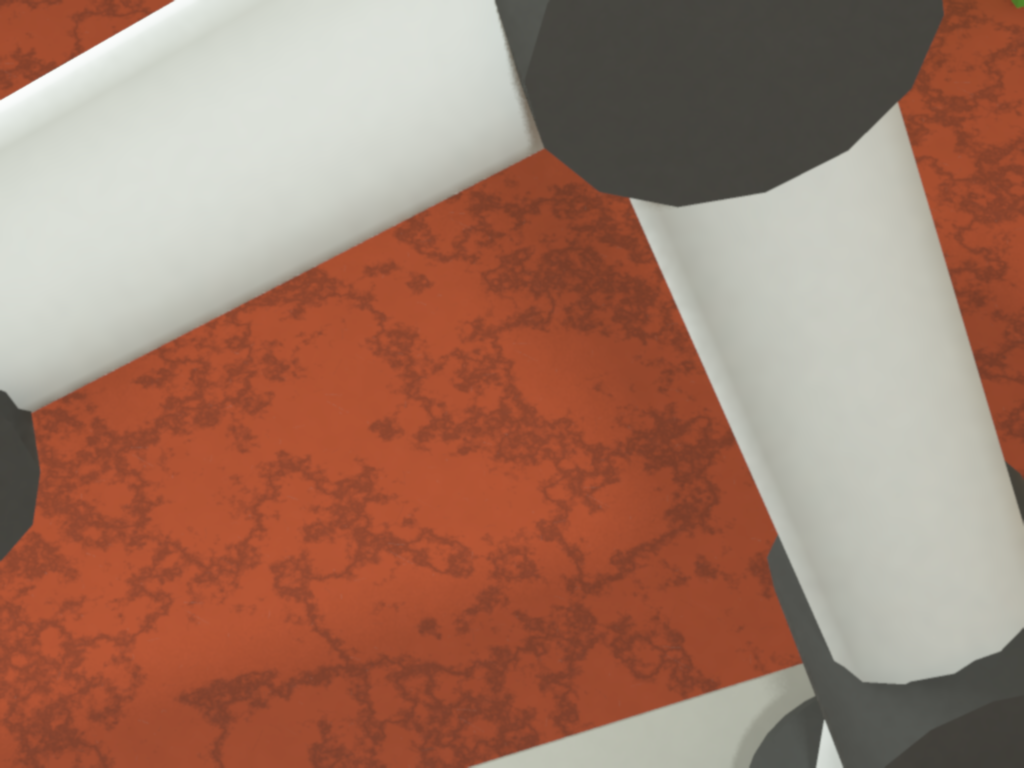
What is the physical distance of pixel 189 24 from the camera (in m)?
0.582

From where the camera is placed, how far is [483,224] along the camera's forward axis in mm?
2038

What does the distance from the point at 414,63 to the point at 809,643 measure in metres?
0.336

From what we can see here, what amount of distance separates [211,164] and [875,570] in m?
0.256

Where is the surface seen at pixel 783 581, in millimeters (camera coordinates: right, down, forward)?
(92, 67, 847)

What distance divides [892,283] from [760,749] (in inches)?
13.20

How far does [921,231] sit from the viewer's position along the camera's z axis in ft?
2.114

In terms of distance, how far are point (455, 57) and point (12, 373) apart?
0.465 ft

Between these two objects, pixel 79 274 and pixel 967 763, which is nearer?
pixel 79 274

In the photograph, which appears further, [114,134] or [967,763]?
[967,763]

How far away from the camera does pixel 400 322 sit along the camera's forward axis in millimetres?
1967

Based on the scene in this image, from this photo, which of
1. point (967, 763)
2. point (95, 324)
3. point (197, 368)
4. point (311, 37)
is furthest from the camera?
point (197, 368)

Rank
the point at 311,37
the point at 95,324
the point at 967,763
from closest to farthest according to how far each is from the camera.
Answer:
the point at 311,37
the point at 95,324
the point at 967,763

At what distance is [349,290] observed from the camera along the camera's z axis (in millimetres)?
1990

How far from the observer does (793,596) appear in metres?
0.839

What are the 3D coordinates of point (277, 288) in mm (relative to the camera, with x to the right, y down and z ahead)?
(-186, -76, 1992)

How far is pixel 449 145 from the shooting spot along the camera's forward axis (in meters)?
0.569

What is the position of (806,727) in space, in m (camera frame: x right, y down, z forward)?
(0.110, 0.128, 0.935)

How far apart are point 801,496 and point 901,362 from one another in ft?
0.211

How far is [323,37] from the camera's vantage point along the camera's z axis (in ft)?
1.841

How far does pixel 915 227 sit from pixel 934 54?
1.577 m

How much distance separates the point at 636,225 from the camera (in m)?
2.037

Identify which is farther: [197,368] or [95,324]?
[197,368]
